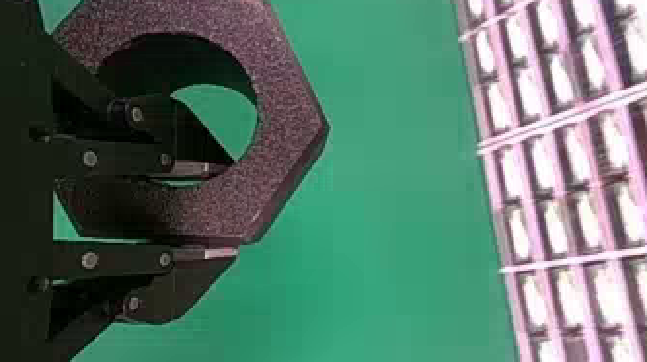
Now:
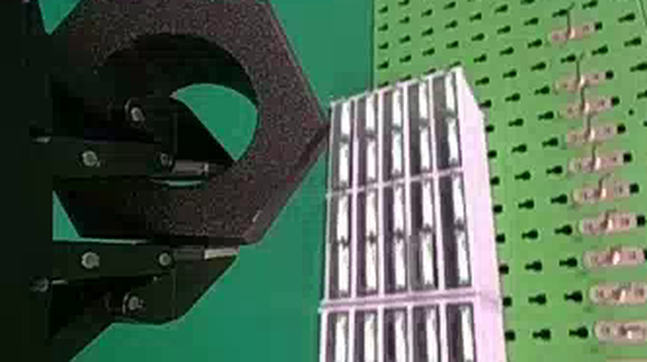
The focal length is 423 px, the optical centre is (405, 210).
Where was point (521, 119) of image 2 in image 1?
out of view
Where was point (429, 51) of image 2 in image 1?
out of view
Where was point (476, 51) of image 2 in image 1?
out of view
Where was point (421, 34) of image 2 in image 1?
out of view
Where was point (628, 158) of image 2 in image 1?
out of view
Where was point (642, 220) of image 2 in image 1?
out of view
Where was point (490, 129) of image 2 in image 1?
out of view
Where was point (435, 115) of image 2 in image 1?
out of view
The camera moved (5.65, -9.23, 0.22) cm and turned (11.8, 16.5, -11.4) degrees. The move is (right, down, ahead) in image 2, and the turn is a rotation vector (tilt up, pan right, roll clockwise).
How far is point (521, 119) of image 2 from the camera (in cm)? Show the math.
Match in image 1: out of view, so can't triangulate
Depth by eye ≈ 71.7 cm
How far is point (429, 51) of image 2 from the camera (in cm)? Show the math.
Match in image 1: out of view, so can't triangulate
Depth by eye ≈ 84.4 cm
